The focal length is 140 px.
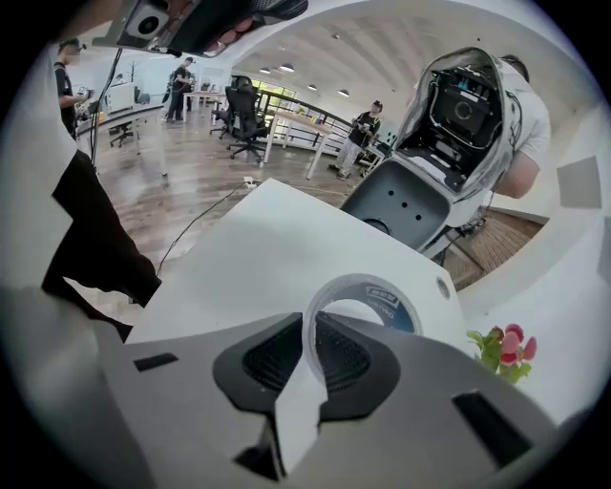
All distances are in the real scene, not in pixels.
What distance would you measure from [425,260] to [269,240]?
16.17 inches

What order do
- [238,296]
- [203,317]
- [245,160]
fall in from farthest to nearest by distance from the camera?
[245,160], [238,296], [203,317]

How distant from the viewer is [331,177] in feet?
8.324

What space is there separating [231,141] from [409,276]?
2957 mm

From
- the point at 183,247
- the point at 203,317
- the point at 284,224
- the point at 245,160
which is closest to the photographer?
the point at 203,317

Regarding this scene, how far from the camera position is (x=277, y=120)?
59.11 inches

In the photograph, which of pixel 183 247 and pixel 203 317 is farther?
pixel 183 247

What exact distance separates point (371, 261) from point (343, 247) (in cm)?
6.2

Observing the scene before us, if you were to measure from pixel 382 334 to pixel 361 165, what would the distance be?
4.735 meters

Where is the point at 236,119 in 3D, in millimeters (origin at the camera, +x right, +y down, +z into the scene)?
(-876, -1489, 1313)

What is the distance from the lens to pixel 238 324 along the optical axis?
0.125 m

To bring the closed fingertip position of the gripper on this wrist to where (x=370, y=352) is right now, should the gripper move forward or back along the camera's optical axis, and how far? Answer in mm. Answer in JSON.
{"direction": "back", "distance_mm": 52}

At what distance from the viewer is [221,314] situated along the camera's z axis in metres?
0.124

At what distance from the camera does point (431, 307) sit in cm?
23.7

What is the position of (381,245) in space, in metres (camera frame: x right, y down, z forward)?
(0.159, 0.005, 0.299)

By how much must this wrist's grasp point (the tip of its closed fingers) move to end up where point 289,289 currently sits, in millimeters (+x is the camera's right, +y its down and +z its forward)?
(-16, 3, 63)

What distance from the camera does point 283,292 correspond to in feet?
0.540

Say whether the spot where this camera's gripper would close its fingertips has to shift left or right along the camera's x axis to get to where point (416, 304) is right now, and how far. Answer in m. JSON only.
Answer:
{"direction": "right", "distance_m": 0.213}

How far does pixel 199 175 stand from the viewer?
50.45 inches

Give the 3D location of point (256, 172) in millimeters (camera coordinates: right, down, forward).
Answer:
(-682, -921, 1698)

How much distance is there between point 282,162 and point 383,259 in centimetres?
237.7

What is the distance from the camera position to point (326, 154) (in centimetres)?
337.9

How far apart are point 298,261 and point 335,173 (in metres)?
2.979

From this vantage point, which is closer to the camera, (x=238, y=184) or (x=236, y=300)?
(x=236, y=300)

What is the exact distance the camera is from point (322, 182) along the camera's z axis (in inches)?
88.20

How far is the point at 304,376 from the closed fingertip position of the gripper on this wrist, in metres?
0.074

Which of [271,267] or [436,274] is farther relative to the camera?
[436,274]
